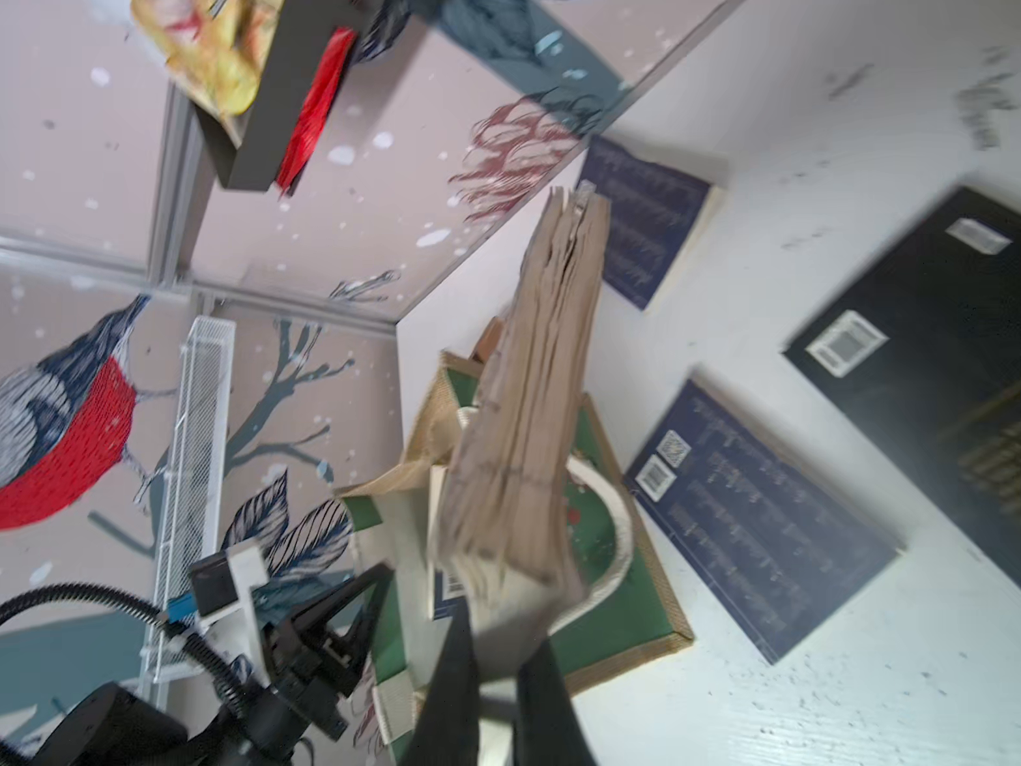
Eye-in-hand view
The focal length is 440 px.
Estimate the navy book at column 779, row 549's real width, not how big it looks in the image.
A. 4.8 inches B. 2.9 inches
A

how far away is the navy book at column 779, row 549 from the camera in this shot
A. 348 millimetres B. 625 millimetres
A

